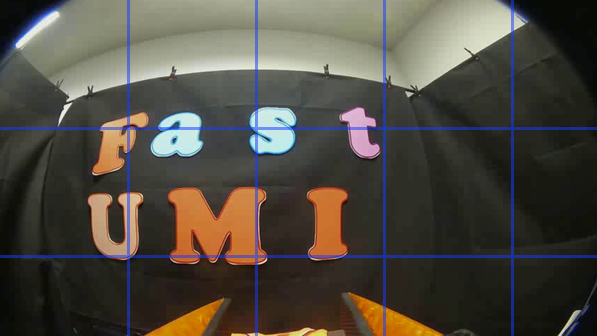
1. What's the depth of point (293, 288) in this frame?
777 millimeters.
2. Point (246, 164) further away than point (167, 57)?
No.
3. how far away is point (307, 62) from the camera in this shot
1516 millimeters.
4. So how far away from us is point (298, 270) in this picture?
810 millimeters.
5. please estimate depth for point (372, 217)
963 millimeters.
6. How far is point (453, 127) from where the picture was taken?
1070 millimeters.
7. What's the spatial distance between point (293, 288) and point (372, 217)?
487 millimeters.
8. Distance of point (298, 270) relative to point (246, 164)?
532 millimeters.
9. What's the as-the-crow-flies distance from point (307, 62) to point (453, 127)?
1078 millimeters.
